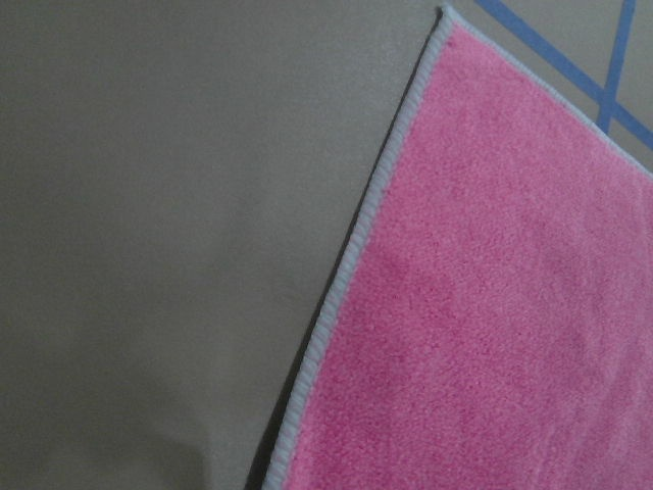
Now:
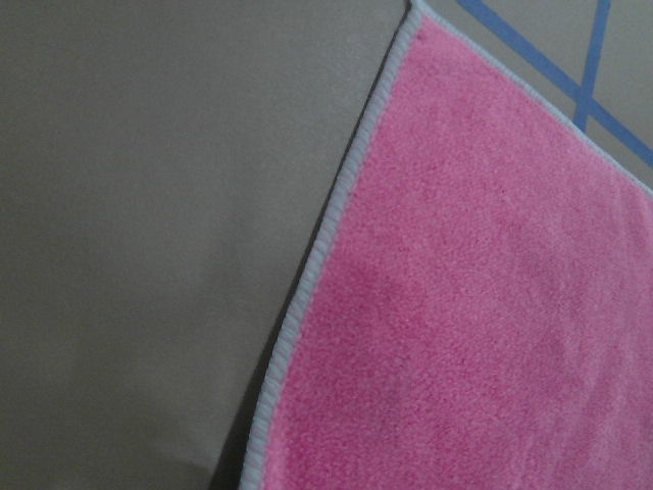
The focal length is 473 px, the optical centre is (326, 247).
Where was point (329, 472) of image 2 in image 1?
[363, 448]
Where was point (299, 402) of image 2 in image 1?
[336, 383]
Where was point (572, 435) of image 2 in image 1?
[593, 425]
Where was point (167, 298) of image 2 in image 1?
[219, 284]
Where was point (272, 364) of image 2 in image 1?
[311, 347]
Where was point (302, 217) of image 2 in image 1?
[340, 213]
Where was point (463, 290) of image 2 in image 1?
[489, 283]
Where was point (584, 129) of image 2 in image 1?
[606, 130]
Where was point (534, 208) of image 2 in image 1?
[557, 207]
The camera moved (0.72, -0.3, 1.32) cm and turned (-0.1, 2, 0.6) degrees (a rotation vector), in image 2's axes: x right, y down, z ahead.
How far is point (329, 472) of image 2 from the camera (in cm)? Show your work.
Same point in image 1: (363, 448)
Lens distortion: small
With the camera's turn undone = (363, 448) rotated by (0.1, -2, -0.6) degrees = (348, 446)
Shift in y = 446 - 472 = -26 px
Pixels from centre = 446 - 247 = 199 px
Depth = (focal length * move down - pixels from centre * move ahead) / shift = (473 * (-0.3) - 199 * 1.32) / (-26) = (-141.9 - 262.68) / (-26) = -404.58 / (-26) = 15.6 cm
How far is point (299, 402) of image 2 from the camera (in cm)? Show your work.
Same point in image 1: (336, 383)
Lens distortion: small
With the camera's turn undone = (336, 383) rotated by (0.1, -2, -0.6) degrees = (321, 382)
Shift in x = 321 - 299 = 22 px
Pixels from centre = 321 - 326 = -5 px
Depth = (focal length * move right - pixels from centre * move ahead) / shift = (473 * 0.72 - (-5) * 1.32) / 22 = (340.56 - (-6.6)) / 22 = 347.16 / 22 = 15.8 cm
